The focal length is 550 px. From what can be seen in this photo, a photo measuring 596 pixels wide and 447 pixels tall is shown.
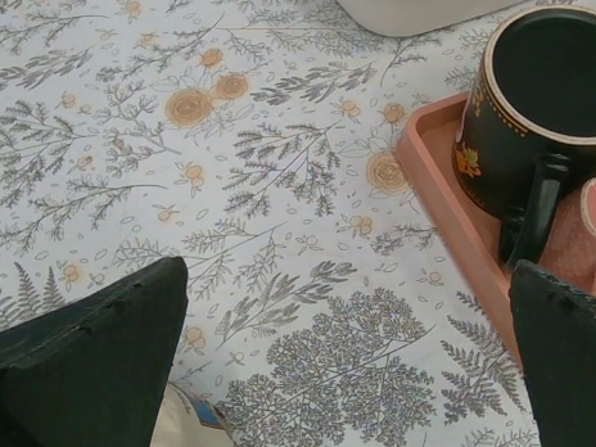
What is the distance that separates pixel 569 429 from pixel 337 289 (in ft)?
0.966

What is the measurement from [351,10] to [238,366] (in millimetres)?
303

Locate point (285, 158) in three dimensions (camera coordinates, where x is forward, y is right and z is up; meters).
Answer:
(0.448, -0.009, 0.053)

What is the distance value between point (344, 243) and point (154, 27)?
0.928 feet

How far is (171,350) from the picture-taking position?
0.475 ft

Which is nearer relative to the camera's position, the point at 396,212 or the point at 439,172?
the point at 439,172

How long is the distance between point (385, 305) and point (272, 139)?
0.543ft

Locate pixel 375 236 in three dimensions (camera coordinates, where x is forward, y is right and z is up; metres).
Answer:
(0.411, 0.059, -0.010)

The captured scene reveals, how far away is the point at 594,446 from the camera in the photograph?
0.093 meters

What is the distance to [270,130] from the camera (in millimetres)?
460

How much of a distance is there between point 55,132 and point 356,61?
0.264m

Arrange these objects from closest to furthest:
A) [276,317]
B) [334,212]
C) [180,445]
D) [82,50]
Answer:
[180,445], [276,317], [334,212], [82,50]

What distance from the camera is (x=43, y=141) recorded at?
18.87 inches

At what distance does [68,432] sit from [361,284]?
0.314 m

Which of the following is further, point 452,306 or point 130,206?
point 130,206

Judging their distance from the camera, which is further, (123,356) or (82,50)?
(82,50)

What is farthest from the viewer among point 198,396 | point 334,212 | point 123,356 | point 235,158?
point 235,158

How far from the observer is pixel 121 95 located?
492mm

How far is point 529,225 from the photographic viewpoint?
30.5cm

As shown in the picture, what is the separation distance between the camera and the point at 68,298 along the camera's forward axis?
0.418 meters

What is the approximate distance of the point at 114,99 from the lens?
491 millimetres

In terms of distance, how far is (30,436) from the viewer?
0.083 metres

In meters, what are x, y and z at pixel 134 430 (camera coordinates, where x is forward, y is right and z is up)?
(0.120, -0.034, -0.043)
